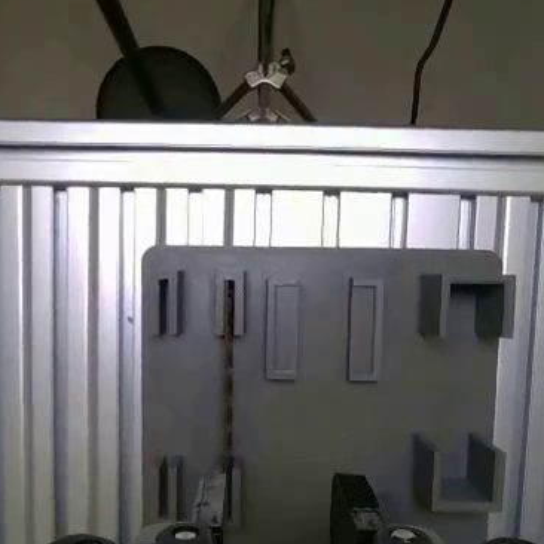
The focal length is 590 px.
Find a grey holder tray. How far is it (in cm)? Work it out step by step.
Pixel: (364, 347)
Opposite edges: (142, 425), (492, 429)
Span in the image = √((492 − 142)² + (429 − 425)²) = 350 px
True span ≈ 20.5 cm
Depth = focal length × true span ÷ span in the image = 590 × 20.5 ÷ 350 = 34.6 cm
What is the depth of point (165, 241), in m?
0.34
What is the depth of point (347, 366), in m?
0.34
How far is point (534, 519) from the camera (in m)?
0.35
